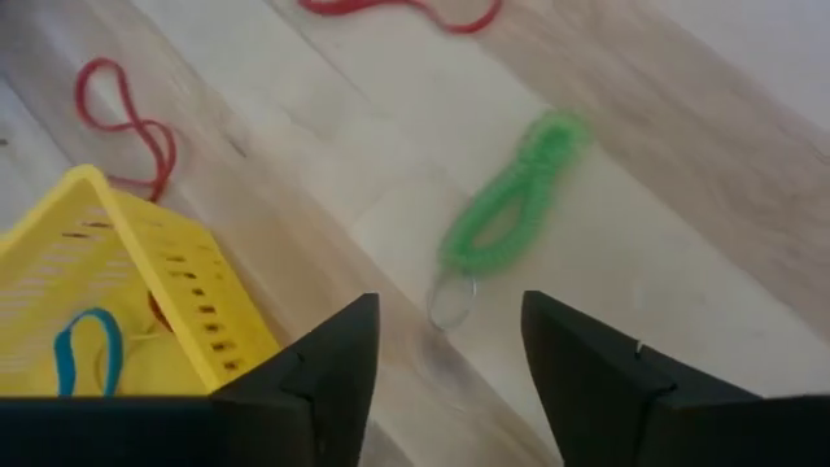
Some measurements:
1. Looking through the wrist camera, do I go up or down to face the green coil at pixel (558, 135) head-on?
up
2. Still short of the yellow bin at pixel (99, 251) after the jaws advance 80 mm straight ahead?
nope
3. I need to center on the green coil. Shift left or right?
right
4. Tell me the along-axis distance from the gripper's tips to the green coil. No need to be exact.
around 59 mm
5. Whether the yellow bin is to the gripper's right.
nope
